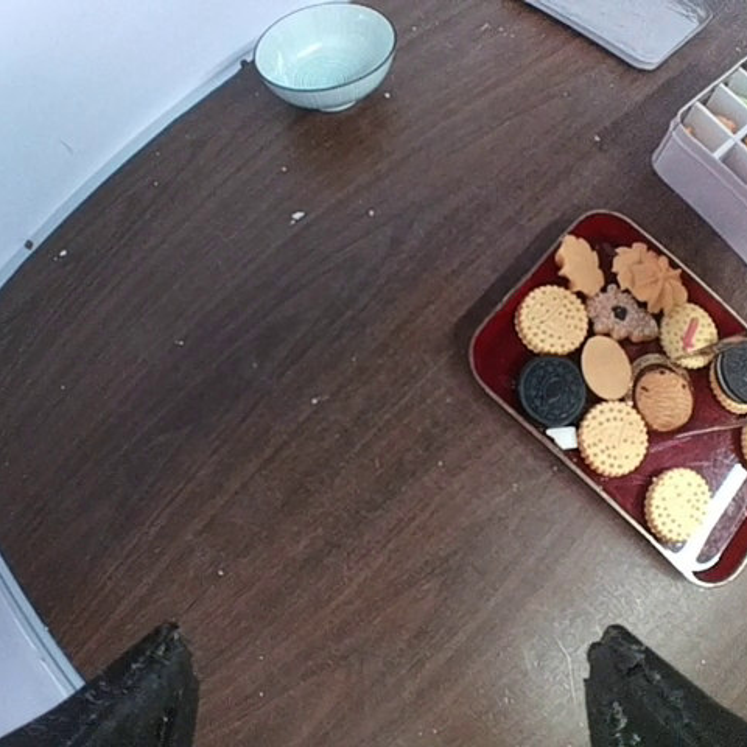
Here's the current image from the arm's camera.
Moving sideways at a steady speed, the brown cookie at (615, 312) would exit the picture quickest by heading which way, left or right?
right
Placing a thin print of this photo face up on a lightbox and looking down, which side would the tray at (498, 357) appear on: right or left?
right
